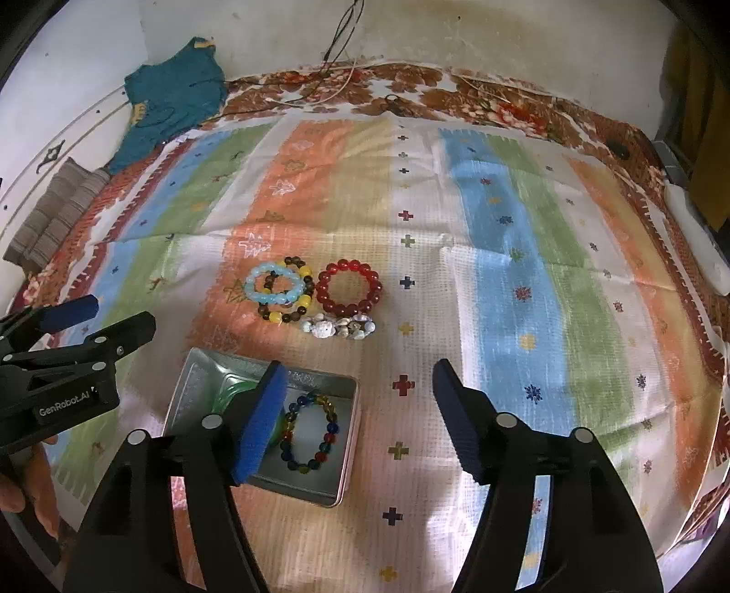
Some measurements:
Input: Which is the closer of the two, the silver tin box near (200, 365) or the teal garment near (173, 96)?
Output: the silver tin box
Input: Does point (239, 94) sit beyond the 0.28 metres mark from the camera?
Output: yes
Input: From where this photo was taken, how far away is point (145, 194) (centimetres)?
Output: ~44.3 centimetres
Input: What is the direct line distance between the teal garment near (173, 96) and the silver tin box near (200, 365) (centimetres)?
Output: ~95.3 centimetres
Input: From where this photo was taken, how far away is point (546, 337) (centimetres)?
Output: ~26.3 centimetres
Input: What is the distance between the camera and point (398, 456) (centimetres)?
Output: ~20.1 centimetres
